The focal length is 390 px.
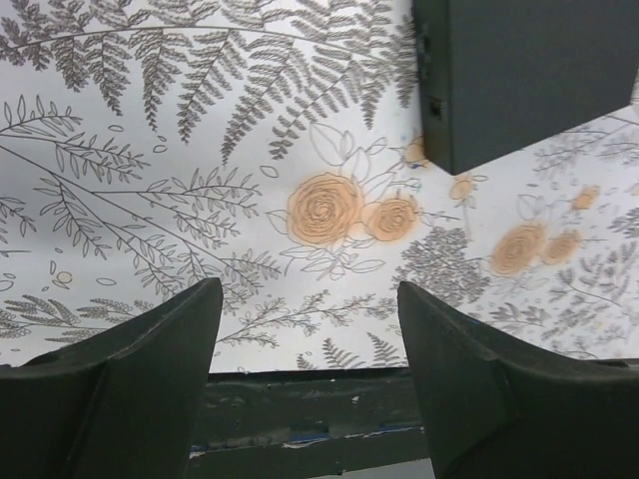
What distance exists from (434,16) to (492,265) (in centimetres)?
17.0

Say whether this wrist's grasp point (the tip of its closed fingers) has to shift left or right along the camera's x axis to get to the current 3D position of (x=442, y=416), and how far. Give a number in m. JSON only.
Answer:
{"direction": "right", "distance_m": 0.035}

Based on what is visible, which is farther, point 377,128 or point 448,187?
point 448,187

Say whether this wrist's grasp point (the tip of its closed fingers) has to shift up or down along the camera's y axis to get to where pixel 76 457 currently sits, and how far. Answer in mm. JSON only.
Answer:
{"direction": "down", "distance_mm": 18}

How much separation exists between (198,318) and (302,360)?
0.141 metres

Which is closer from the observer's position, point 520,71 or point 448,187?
point 520,71

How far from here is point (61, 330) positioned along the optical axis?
7.23 inches

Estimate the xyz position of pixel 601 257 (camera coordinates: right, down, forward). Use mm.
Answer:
(223, 11, 298)

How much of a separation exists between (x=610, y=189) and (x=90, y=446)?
312 mm

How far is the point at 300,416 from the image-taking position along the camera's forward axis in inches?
11.24

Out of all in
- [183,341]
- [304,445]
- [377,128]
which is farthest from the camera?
[304,445]

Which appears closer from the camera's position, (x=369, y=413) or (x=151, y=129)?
(x=151, y=129)

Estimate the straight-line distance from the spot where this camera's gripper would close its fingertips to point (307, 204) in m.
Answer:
0.055

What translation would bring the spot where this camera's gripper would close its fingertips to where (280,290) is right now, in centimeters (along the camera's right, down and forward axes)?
(-1.6, 0.8, 6.4)

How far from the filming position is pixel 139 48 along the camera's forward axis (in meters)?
0.135

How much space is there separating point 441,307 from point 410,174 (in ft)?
0.340

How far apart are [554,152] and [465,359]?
19.2cm

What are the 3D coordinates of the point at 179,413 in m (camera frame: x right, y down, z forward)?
(-0.036, 0.046, 0.105)

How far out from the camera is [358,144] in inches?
7.13

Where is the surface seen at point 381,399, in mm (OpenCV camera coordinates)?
(56, 124, 308)

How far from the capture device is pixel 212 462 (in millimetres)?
276

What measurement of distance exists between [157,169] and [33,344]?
0.107 metres

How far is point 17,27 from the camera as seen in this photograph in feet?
0.400

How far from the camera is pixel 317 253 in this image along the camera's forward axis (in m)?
0.208

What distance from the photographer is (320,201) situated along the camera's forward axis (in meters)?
0.191

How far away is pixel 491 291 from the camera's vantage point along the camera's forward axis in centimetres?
27.5

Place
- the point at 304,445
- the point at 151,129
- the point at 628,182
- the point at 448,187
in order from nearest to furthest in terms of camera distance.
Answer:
the point at 151,129
the point at 448,187
the point at 628,182
the point at 304,445
